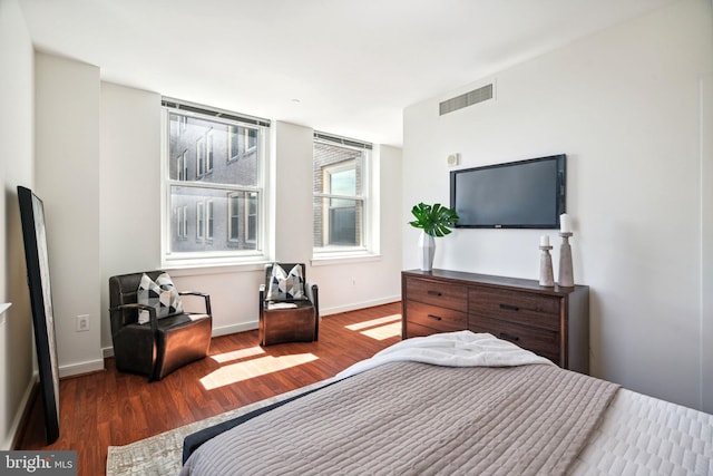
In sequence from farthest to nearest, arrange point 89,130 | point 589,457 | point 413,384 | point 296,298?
point 296,298, point 89,130, point 413,384, point 589,457

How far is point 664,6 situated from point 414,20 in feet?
5.24

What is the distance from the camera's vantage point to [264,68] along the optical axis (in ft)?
9.43

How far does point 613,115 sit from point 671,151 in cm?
44

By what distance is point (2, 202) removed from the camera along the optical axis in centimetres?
181

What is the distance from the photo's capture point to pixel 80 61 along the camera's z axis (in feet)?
9.05

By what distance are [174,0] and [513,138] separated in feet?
8.96

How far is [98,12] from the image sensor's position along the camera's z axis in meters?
2.16

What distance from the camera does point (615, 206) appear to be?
7.66ft

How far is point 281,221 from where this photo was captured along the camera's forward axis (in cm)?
428

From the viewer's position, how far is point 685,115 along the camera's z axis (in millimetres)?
2055

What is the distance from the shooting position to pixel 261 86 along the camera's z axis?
3.22m

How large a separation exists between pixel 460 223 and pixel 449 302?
843 mm

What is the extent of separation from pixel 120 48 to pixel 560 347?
3.94m

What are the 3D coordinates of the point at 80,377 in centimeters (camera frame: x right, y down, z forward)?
(-233, 117, 275)

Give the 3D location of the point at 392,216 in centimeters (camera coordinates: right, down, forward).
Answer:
(62, -36, 556)

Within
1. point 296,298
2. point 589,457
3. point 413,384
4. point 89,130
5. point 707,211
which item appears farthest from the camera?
point 296,298

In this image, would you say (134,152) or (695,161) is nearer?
(695,161)

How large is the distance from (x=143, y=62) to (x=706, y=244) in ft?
14.1

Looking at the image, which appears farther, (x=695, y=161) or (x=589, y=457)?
(x=695, y=161)

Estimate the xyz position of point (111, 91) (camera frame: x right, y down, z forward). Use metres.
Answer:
(-2.37, -1.42, 3.16)

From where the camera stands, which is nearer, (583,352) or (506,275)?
(583,352)

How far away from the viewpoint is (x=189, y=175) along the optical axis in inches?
149
